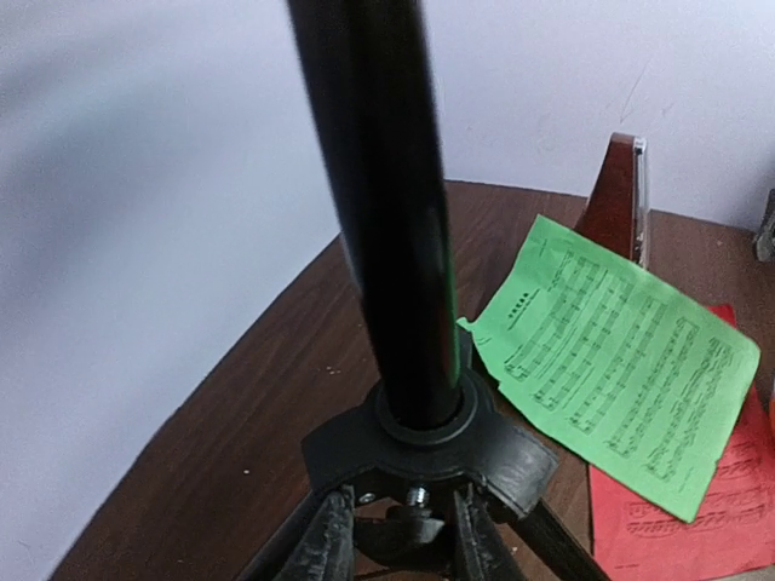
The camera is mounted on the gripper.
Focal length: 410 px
The z-distance from the camera to the tripod leg near (547, 538) is eight centimetres.
To line the gripper up with the red sheet near (642, 544), it should move nineteen centimetres to the right and nineteen centimetres down.
The green sheet near (618, 366) lies ahead of the gripper tips, along the gripper axis, by twenty-four centimetres.
The gripper's remaining advance to be level with the red sheet near (642, 544) is eight centimetres.
To reach the tripod leg near (547, 538), the hand has to go right.
Measured left/right from the fingertips, the green sheet near (618, 366) sits twenty-one centimetres to the right.
